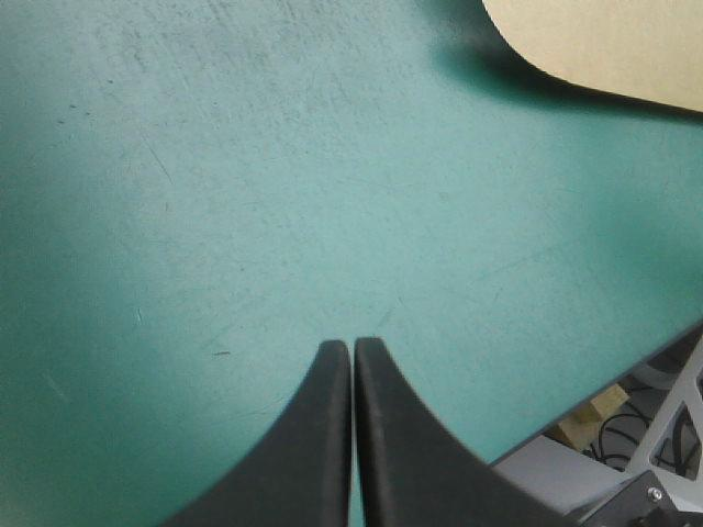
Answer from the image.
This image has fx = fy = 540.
<question>Where in the image can you see the bare teal-green cover?</question>
<answer>(221,165)</answer>
<question>What's the depth to the spot at pixel (144,59)? [centimeters] Round it.</question>
<answer>It's roughly 38 centimeters from the lens.</answer>
<question>I'd like the distance from the camera to the spot at pixel (167,212). [centimeters] Round it.</question>
<answer>About 34 centimeters.</answer>
